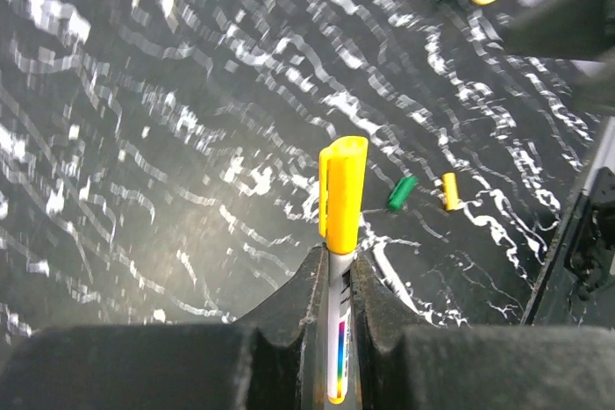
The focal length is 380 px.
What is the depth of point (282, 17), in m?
0.39
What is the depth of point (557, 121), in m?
0.56
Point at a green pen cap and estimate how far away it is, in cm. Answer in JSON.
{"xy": [404, 186], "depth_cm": 39.2}
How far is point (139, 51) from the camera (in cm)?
32.1
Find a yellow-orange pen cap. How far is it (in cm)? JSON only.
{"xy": [342, 160], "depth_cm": 11.2}
